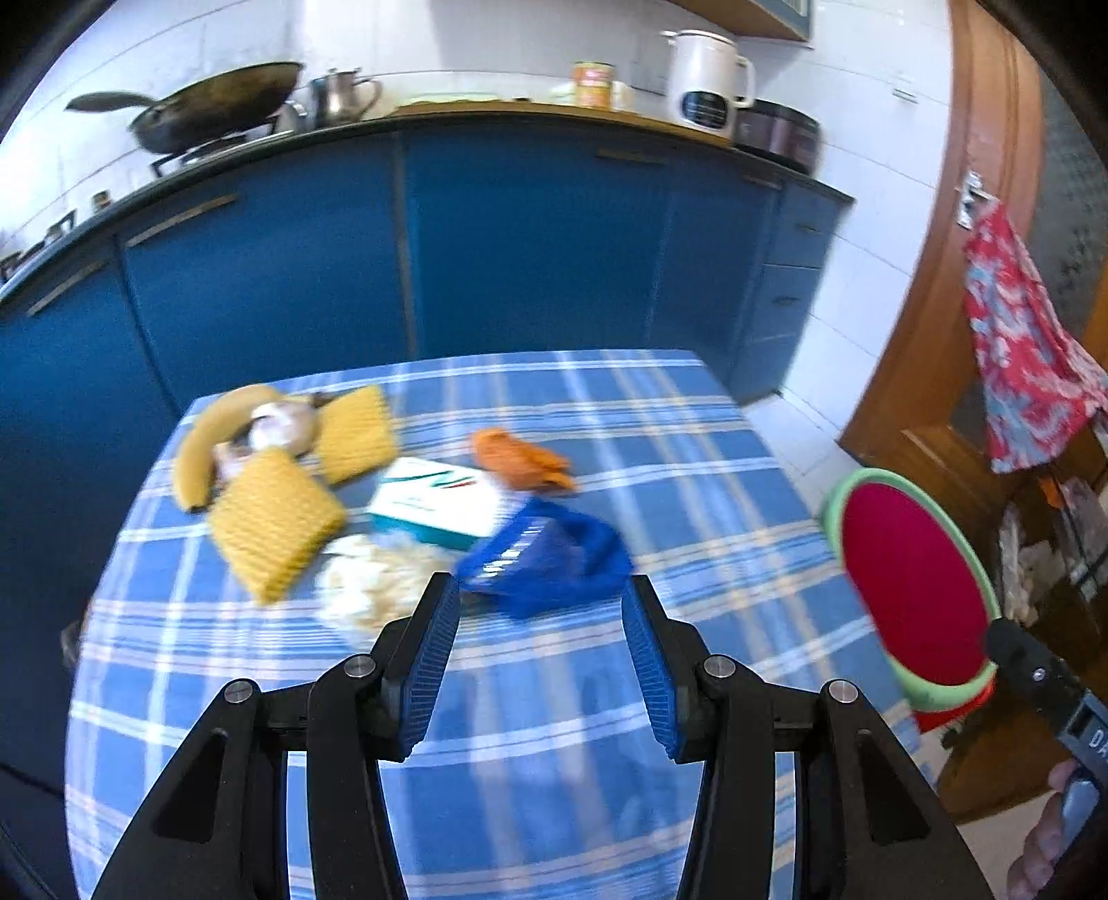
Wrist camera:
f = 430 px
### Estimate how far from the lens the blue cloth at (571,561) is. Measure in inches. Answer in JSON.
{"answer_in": 8.2}

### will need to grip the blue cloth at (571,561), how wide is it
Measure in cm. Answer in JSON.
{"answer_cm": 7.1}

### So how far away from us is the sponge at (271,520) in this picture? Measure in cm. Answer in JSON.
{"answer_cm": 21.7}

